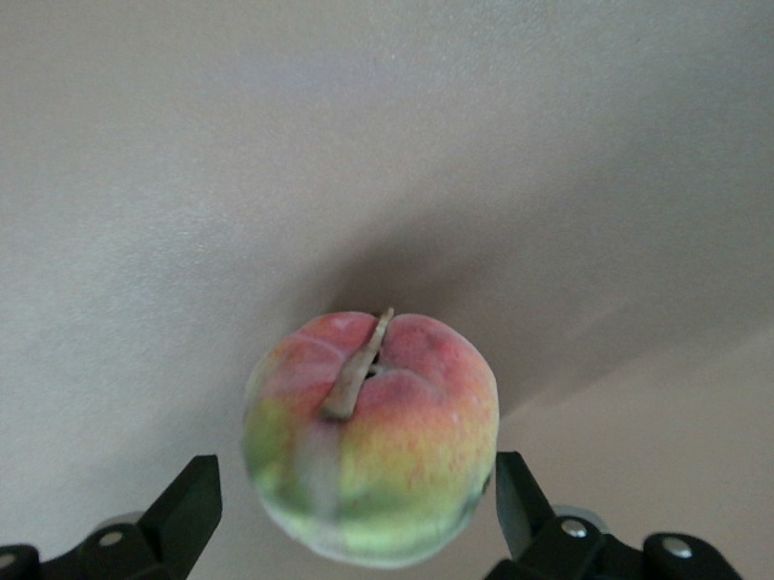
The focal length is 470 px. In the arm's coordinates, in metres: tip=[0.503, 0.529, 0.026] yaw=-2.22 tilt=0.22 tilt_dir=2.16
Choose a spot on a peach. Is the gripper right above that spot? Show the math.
Peach: at (373, 439)
Spot straight below the gripper: (358, 462)
Offset right in the image: about 0.009 m
Offset up in the image: about 0.034 m
Image right, in the arm's axes = (cos(yaw), sin(yaw)) = (cos(-2.22), sin(-2.22)) = (-0.605, -0.797)
Image up, in the arm's axes = (-sin(yaw), cos(yaw)) = (0.797, -0.605)
Move = offset right * image right + offset up * image up = 0.009 * (-0.605, -0.797) + 0.034 * (0.797, -0.605) = (0.022, -0.028) m
Goal = tip + move = (0.503, 0.529) + (0.022, -0.028) = (0.525, 0.501) m
Length of the move = sqrt(0.022^2 + (-0.028)^2) = 0.036 m
Lined up (within 0.02 m)? 0.036 >= 0.02, so no
